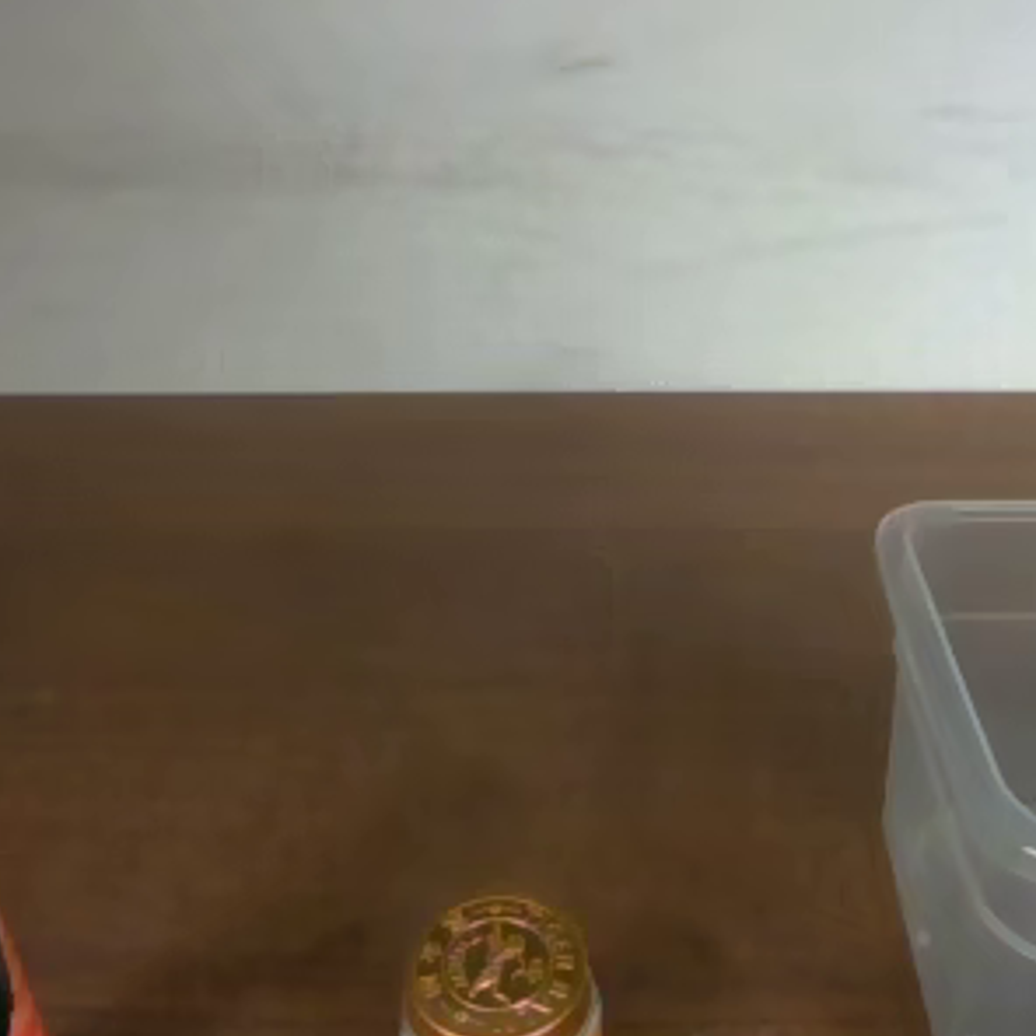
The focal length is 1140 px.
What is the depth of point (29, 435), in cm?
62.2
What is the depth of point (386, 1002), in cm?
29.6
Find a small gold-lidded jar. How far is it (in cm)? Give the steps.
Position in the image: (502, 995)
Endpoints: (404, 1027), (600, 1027)
Apparent size = 600 - 404 = 196 px
Physical size: about 4.2 cm
Distance from the camera = focal length * physical size / apparent size = 1140 * 4.2 / 196 = 24.4 cm
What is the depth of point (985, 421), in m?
0.599
